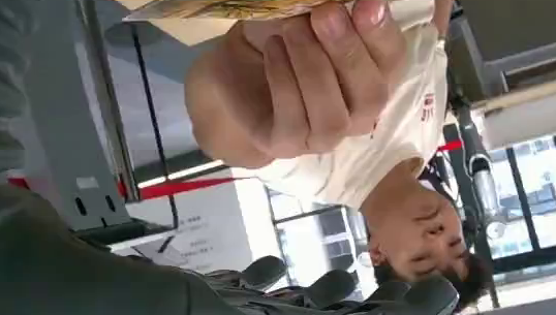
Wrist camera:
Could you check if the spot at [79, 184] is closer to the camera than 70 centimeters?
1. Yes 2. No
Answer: 2.
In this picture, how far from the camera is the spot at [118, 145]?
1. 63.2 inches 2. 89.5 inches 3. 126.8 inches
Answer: 1.
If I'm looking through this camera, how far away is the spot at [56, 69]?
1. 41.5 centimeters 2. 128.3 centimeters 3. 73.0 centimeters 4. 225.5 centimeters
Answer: 2.
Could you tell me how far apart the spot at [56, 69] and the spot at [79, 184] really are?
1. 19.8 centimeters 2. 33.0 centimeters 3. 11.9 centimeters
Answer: 2.
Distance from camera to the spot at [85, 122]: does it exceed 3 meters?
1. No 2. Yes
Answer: 1.
